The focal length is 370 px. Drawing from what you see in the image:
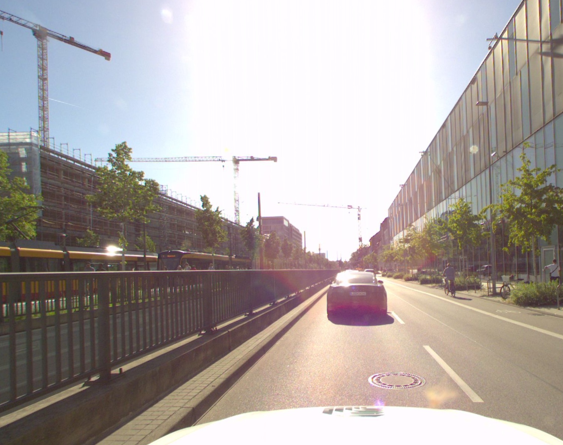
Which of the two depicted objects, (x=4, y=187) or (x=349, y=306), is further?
(x=4, y=187)

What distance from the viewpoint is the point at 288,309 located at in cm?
1188

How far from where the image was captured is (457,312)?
36.9 ft

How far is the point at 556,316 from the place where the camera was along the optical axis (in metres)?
9.67

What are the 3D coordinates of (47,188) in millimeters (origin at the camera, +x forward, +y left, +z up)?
(62557, 33710, 4459)

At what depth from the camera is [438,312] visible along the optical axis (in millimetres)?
11297

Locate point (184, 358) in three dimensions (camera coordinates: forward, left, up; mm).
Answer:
(4724, 1180, -1688)

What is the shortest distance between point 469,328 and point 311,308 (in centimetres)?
658

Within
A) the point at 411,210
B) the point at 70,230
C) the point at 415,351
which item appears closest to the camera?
the point at 415,351

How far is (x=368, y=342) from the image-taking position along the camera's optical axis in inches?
274

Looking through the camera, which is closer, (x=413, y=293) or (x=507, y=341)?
(x=507, y=341)

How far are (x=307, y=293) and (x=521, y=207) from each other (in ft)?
33.0

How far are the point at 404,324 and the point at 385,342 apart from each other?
2.68m

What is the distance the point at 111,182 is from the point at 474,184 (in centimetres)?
2743

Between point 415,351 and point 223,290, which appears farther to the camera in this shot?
point 223,290

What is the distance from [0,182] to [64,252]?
3371 cm

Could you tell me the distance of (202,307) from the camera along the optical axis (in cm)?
594

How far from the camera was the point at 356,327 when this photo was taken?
889 centimetres

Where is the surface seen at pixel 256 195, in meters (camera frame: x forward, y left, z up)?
(41.60, 2.35, 2.74)

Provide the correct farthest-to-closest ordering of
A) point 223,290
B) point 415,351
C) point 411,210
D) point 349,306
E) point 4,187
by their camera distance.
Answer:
point 411,210 > point 4,187 > point 349,306 > point 223,290 > point 415,351

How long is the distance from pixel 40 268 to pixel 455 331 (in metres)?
7.76

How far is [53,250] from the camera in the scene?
24.2 m

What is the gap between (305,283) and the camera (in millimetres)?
18195
